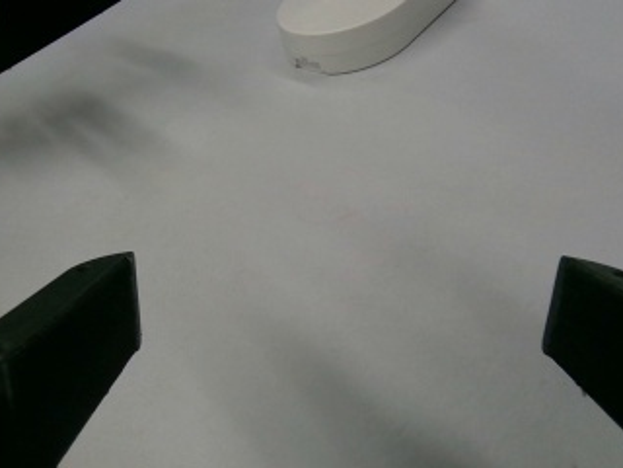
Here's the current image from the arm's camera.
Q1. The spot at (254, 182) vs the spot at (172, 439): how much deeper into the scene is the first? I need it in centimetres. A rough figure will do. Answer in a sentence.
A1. The depth of the spot at (254, 182) exceeds that of the spot at (172, 439) by 8 cm.

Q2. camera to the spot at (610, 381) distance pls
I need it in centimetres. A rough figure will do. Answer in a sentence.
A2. The picture puts the spot at (610, 381) at a depth of 8 cm.

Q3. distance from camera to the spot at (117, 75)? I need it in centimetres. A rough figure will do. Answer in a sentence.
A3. The depth at the spot at (117, 75) is 39 cm.

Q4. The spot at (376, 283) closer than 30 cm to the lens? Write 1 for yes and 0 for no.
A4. 1

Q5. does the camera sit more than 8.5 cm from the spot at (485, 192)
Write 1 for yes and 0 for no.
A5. 1

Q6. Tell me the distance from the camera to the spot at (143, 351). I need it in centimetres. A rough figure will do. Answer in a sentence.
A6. Relative to the camera, the spot at (143, 351) sits at a depth of 19 cm.

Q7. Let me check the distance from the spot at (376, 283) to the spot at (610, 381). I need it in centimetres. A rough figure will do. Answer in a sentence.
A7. The real-world distance between the spot at (376, 283) and the spot at (610, 381) is approximately 11 cm.

